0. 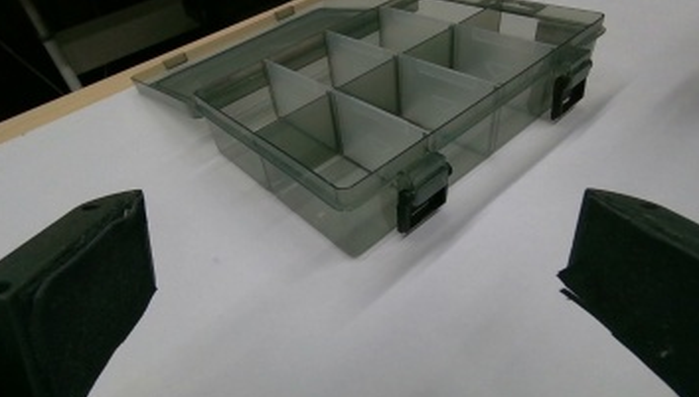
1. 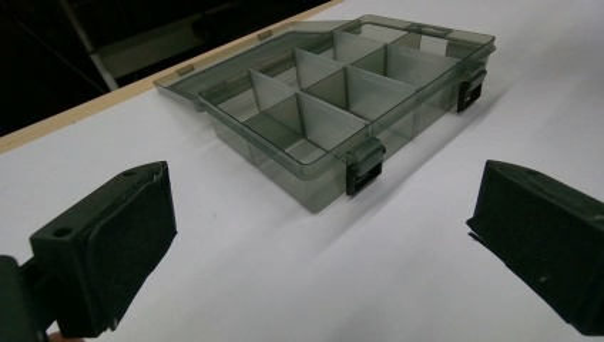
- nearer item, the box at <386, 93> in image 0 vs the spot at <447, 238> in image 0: The spot at <447, 238> in image 0
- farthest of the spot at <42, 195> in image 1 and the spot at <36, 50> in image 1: The spot at <36, 50> in image 1
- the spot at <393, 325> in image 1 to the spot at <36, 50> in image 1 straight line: 178.2cm
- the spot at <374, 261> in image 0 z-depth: 18.6cm
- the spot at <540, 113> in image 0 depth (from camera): 24.4cm
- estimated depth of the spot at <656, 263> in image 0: 7.0cm
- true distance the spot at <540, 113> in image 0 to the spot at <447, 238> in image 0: 10.4cm
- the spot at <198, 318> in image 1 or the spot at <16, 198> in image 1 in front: The spot at <198, 318> in image 1
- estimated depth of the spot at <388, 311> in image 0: 16.7cm
